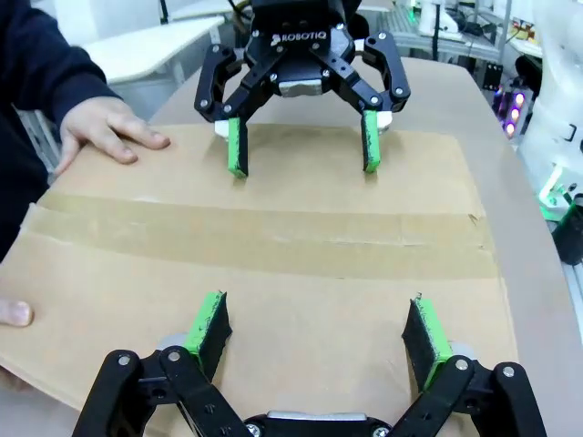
Which is more close to camera, point <329, 35> or point <116, 260>? -> point <116, 260>
Which is at a greater distance from the camera, point <140, 306> or point <399, 87>? -> point <399, 87>
Taking depth into account, what's the distance between point <18, 293> and point <399, 87>? Give it in centimetres. -> 30.1
I'd like to know the distance between point <193, 210> and point <116, 260>. Give it in centimetres. -> 6.2
I want to know how far point <18, 293> is from the camera. Give it in centimetres. -> 17.0
What is the distance between point <256, 106> and point <140, 306>, measured point to point? Give it in centimetres. -> 16.0
